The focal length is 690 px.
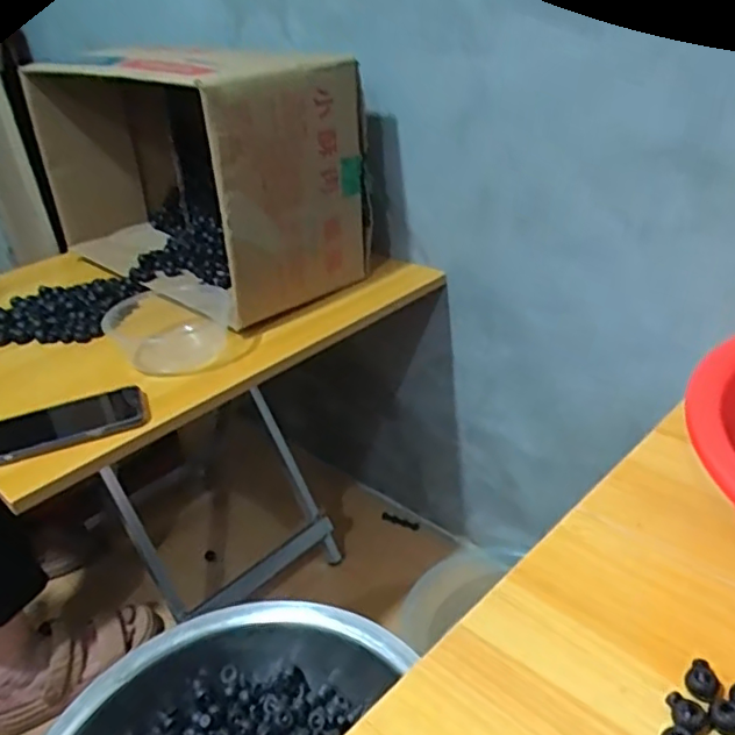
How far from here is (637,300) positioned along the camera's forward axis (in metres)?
0.752

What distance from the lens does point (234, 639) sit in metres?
0.665

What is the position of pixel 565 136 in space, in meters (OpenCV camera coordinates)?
(0.208, -0.242, 0.722)

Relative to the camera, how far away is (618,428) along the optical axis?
0.838 meters

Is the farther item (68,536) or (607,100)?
(68,536)

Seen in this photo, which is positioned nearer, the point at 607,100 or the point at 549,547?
the point at 549,547

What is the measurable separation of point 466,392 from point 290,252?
358 millimetres

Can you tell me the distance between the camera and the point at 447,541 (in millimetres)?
1256

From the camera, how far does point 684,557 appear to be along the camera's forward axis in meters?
0.495

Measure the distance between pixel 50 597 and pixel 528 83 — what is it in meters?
1.083

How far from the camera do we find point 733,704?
38.1 centimetres

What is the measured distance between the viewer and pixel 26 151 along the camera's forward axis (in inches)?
54.57

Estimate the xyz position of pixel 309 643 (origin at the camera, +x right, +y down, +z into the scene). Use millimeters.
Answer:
(-56, 267, 665)

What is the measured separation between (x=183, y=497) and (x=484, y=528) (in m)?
0.590

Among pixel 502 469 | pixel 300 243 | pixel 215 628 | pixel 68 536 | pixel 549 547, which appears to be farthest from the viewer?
pixel 68 536

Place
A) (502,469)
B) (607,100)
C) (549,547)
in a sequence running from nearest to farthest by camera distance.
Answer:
(549,547), (607,100), (502,469)

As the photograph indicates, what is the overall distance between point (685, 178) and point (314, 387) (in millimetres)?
765

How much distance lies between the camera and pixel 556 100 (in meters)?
0.711

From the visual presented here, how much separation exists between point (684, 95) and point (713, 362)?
0.291 meters

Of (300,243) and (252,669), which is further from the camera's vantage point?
(300,243)

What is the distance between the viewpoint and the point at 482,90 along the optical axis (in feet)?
2.538

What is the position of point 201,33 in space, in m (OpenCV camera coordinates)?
(-0.249, -0.503, 1.036)

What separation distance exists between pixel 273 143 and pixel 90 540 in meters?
0.826
